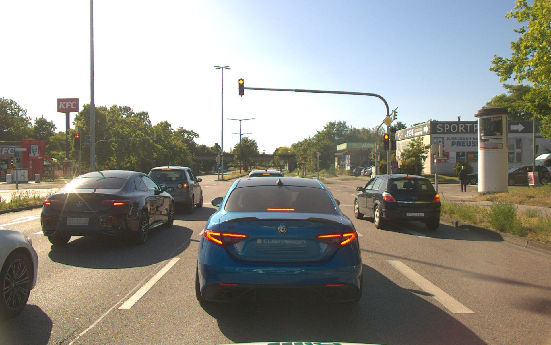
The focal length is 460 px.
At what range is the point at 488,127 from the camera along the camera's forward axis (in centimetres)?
2251

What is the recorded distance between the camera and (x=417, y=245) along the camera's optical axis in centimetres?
977

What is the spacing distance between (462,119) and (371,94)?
3543cm

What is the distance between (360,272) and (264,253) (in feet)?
3.21

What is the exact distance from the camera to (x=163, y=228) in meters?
12.0

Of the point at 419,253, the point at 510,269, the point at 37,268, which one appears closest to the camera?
the point at 37,268

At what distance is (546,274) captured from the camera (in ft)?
23.6

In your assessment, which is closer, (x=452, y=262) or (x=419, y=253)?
(x=452, y=262)

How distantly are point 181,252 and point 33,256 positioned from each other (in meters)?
3.65

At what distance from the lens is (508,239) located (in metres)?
10.7

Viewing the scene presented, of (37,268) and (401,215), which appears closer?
(37,268)

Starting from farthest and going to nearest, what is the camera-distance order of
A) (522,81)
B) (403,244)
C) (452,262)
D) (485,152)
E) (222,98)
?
(222,98)
(485,152)
(522,81)
(403,244)
(452,262)

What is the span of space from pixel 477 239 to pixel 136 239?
24.9 ft

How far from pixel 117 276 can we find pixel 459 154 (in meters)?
54.5

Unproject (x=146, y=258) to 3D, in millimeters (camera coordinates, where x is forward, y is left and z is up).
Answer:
(7960, 2296, -1443)

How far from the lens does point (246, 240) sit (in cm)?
455

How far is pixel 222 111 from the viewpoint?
61501mm

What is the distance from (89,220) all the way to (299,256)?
17.5 feet

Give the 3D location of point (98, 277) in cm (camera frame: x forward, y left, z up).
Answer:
(663, 259, -146)

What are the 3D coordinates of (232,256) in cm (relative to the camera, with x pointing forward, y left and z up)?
(456, 46, -81)

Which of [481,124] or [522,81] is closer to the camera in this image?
[522,81]

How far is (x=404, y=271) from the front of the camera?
7.24 meters

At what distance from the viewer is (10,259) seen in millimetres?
4591
